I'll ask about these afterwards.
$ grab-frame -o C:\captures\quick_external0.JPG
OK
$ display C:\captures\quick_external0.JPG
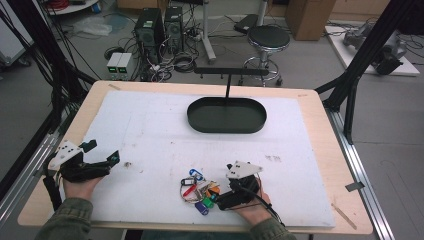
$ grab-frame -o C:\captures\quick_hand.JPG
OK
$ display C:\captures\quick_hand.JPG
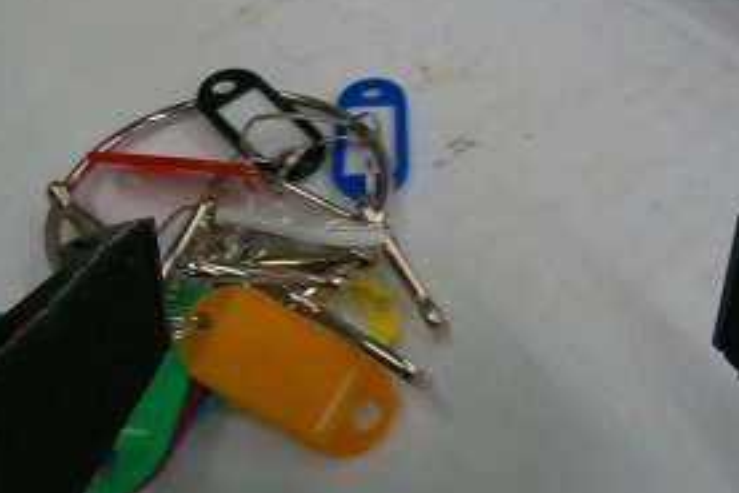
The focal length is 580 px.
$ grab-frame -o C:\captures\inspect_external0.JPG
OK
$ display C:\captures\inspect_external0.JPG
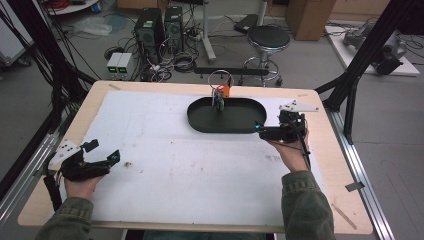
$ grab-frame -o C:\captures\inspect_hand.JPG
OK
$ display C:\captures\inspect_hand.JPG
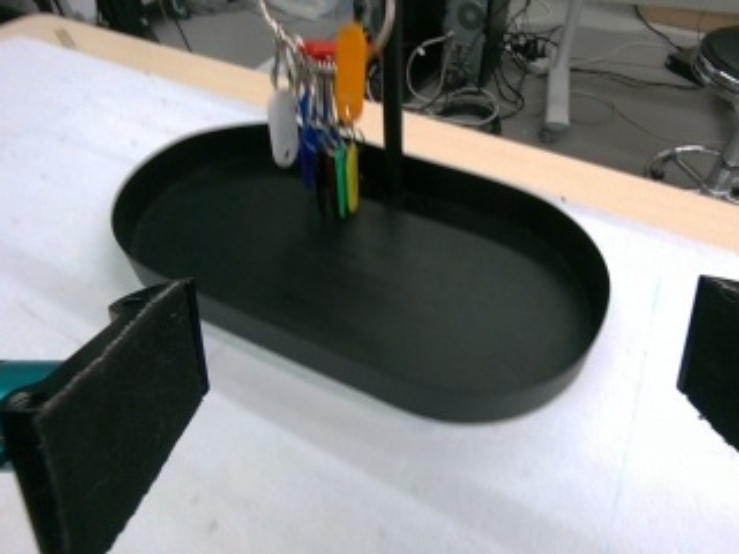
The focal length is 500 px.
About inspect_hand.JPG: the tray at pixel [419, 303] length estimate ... 29.4 centimeters.
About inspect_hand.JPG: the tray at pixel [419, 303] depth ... 29.0 centimeters.
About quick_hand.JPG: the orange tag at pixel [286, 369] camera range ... 11.8 centimeters.
